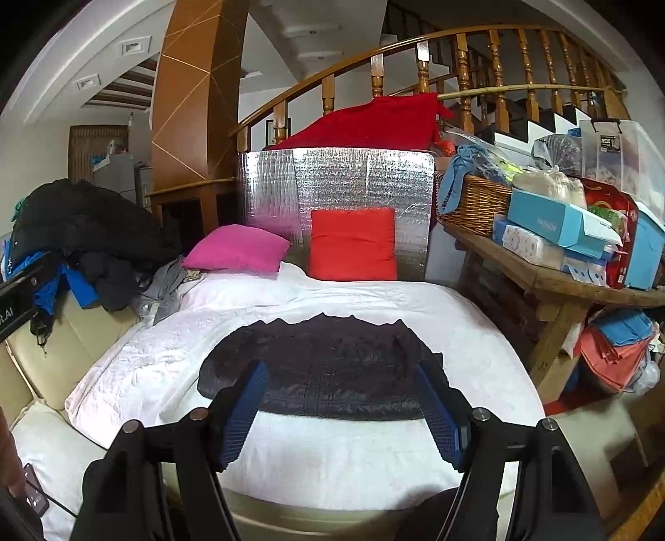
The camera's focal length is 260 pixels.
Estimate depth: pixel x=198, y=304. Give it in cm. 86.5 cm
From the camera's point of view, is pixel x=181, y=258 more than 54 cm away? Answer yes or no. yes
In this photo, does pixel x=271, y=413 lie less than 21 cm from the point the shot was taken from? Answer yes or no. no
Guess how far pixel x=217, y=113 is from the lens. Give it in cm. 93.6 cm
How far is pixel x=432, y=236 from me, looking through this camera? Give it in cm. 124.8 cm
